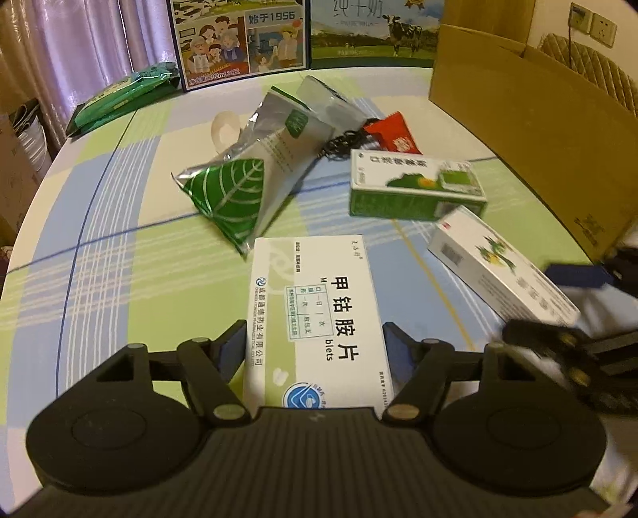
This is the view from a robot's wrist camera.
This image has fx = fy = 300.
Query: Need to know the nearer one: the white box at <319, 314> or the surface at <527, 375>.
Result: The surface at <527, 375>.
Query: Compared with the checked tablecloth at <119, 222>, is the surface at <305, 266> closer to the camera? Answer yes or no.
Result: Yes.
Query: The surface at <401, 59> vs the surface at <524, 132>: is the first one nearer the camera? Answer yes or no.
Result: No.
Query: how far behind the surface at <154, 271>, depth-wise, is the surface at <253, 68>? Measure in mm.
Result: Roughly 221 millimetres.
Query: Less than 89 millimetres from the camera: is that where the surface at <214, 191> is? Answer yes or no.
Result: No.
